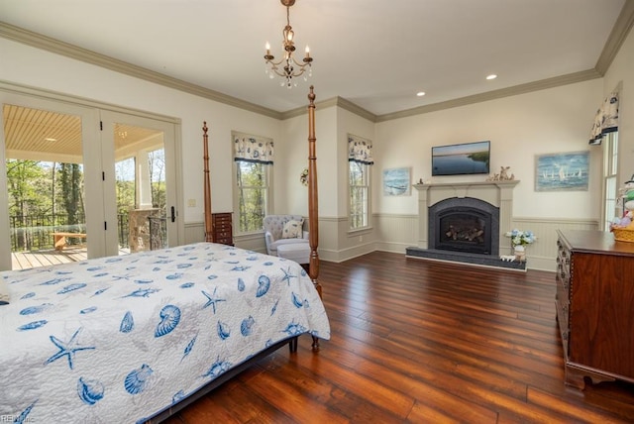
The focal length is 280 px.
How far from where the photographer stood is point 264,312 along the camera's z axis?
1.86m

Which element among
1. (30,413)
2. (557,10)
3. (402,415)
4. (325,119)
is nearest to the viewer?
(30,413)

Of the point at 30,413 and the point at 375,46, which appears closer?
the point at 30,413

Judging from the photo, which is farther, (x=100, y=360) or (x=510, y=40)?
(x=510, y=40)

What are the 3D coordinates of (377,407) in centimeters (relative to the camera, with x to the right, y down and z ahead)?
(35, 113, 161)

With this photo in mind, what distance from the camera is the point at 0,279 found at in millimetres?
1540

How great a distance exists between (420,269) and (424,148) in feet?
7.93

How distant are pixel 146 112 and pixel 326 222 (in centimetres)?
326

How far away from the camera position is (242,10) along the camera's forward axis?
2547 mm

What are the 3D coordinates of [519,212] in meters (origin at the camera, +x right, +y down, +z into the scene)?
(3.35, 0.01, 4.61)

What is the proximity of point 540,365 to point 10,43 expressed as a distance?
542cm

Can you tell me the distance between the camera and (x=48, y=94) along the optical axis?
2959 millimetres

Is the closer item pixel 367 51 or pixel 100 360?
pixel 100 360

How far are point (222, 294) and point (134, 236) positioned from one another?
2747 millimetres

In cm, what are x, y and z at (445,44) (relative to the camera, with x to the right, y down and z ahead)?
(146, -192, 318)

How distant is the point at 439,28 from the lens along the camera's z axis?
2.87m

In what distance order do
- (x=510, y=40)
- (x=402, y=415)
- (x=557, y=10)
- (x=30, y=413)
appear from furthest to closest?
(x=510, y=40)
(x=557, y=10)
(x=402, y=415)
(x=30, y=413)

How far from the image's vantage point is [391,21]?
9.02 feet

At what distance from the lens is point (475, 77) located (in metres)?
4.11

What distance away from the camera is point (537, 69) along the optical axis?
3.88m

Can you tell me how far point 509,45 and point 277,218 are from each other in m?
4.03

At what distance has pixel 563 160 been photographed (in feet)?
13.8

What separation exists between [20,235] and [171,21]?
267cm
